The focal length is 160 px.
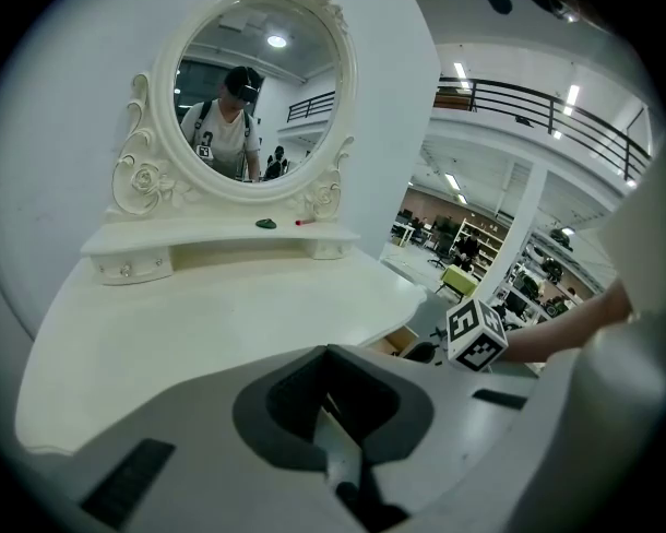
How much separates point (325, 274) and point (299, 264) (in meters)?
0.082

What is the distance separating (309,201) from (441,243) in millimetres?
5396

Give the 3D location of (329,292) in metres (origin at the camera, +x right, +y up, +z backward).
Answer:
(-0.009, -0.063, -0.398)

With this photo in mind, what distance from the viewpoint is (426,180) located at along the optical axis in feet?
13.448

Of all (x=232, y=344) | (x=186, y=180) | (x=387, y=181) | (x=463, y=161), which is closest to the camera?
(x=232, y=344)

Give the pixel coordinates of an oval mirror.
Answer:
[250, 104]

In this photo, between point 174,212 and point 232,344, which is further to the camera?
point 174,212

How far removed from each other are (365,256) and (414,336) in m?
0.366

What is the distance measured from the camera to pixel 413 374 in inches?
2.62

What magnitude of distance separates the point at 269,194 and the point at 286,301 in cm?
30.0

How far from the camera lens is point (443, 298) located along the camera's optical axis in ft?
8.814

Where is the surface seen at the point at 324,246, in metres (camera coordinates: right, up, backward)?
(-0.026, 0.064, -0.521)

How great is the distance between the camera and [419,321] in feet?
5.723

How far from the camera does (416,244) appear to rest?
5.227 metres

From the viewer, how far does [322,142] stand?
1.493 ft

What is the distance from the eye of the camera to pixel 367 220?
0.816 m

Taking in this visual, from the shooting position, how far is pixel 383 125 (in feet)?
1.819

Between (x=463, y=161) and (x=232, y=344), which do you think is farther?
(x=463, y=161)
